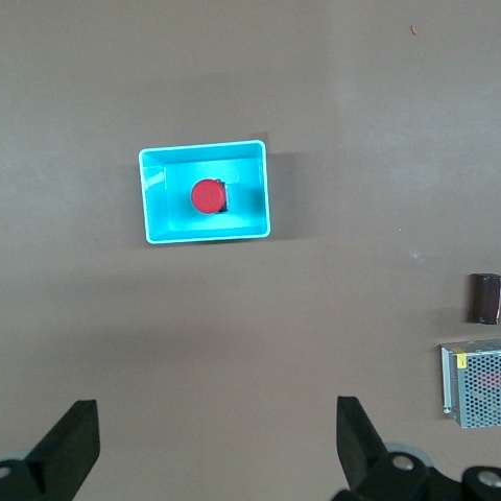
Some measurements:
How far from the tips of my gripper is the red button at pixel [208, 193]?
approximately 316 mm
